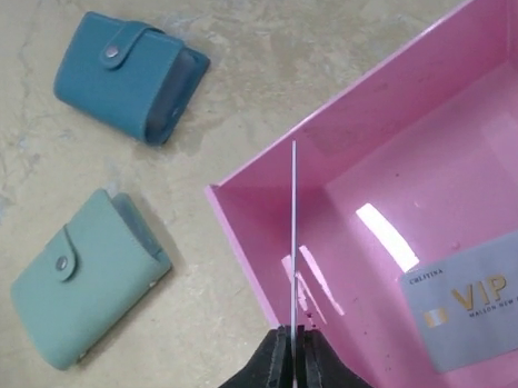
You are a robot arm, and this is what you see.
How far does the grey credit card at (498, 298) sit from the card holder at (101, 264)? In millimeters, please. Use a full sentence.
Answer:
A string stretched from the card holder at (101, 264) to the grey credit card at (498, 298) would measure 241mm.
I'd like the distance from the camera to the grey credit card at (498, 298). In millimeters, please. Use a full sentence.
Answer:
In this image, the depth of the grey credit card at (498, 298) is roughly 240mm.
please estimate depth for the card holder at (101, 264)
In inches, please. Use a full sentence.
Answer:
From the lens, the card holder at (101, 264) is about 12.4in away.
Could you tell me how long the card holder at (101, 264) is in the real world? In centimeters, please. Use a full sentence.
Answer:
From one end to the other, the card holder at (101, 264) is roughly 11.0cm.
